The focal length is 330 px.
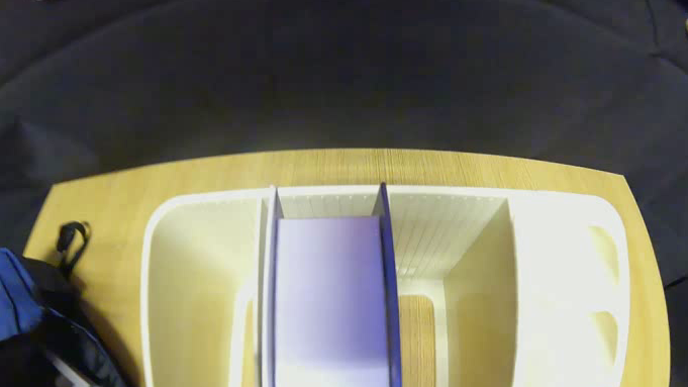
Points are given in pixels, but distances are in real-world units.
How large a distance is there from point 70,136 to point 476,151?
0.554 m

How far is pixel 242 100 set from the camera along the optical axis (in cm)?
31.8

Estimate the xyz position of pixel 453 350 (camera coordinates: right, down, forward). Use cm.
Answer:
(11.1, 16.6, 26.7)

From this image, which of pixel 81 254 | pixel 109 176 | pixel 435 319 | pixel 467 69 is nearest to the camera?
pixel 467 69

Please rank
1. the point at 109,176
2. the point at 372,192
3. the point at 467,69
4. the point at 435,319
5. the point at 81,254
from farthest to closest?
1. the point at 109,176
2. the point at 81,254
3. the point at 435,319
4. the point at 467,69
5. the point at 372,192

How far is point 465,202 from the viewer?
20.4 cm

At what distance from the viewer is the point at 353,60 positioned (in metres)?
0.264

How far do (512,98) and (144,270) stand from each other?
374 mm

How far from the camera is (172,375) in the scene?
0.191 meters

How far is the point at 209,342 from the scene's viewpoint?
262 mm

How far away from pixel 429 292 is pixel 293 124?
0.265m

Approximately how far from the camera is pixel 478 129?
1.177ft

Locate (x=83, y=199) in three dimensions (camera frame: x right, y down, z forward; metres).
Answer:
(-0.468, -0.023, 0.451)

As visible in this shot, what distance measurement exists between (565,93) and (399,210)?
0.238 m

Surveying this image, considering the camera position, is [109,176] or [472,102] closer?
[472,102]

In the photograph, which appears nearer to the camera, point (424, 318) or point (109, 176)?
point (424, 318)

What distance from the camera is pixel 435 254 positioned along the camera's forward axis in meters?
0.271

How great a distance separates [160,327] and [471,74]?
1.177ft

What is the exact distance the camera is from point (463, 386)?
221 millimetres

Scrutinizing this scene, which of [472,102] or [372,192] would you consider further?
[472,102]

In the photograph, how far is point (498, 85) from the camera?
0.274 metres

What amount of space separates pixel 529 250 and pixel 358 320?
152 millimetres

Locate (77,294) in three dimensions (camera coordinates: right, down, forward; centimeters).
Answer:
(-41.4, 14.6, 35.1)
